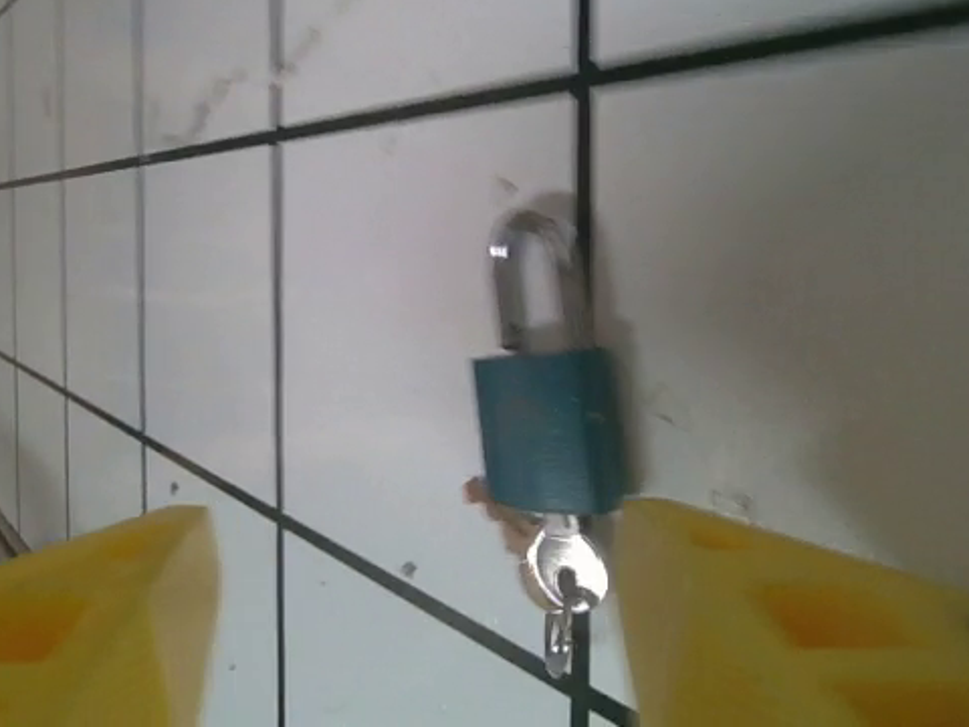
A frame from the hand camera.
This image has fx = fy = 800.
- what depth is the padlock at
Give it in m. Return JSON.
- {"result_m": 0.123}
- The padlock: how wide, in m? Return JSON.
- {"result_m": 0.022}
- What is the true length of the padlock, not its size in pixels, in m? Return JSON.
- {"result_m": 0.050}
